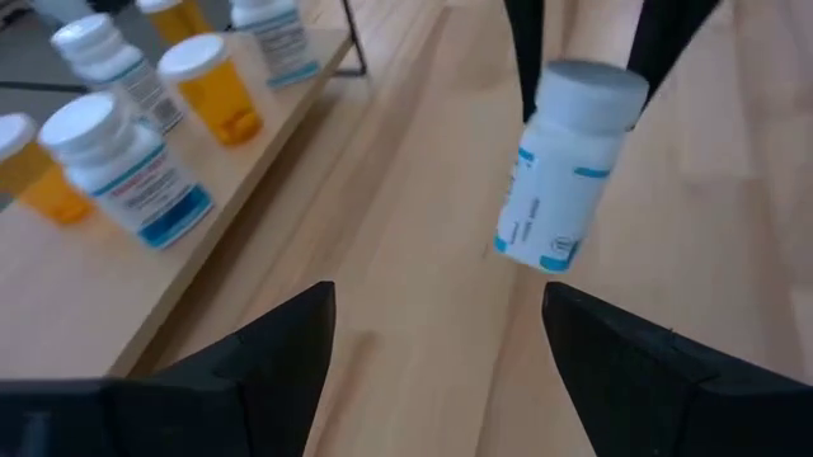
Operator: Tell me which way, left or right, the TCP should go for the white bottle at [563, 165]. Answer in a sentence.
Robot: With respect to the fingers, the white bottle at [563, 165] is located on the right.
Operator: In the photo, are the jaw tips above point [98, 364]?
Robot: Yes.
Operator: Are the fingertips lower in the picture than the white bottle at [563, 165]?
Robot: Yes.
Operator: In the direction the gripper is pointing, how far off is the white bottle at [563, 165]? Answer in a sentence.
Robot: To be level with the white bottle at [563, 165], the gripper must still advance 0.065 m.
